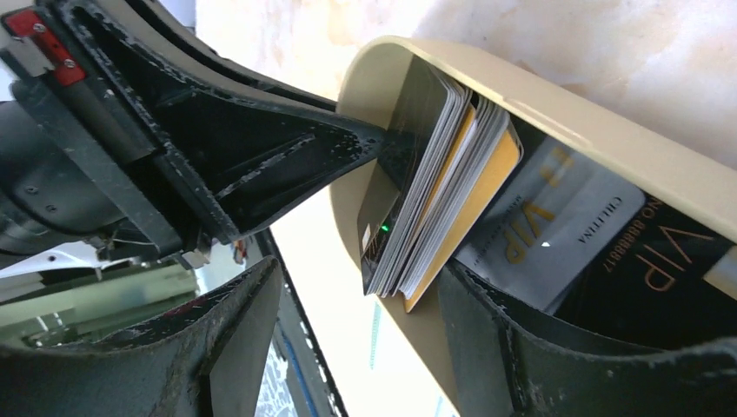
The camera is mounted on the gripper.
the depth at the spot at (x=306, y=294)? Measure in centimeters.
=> 36.0 cm
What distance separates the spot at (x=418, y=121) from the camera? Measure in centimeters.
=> 14.4 cm
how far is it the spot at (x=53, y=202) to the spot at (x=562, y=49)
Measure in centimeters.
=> 18.7 cm
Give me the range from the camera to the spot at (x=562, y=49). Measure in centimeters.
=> 12.4 cm
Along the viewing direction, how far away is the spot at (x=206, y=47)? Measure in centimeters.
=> 15.7 cm
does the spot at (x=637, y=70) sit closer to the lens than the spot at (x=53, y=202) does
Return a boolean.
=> True
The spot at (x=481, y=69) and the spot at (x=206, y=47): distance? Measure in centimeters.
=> 11.6 cm
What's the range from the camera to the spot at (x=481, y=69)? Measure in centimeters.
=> 11.1 cm
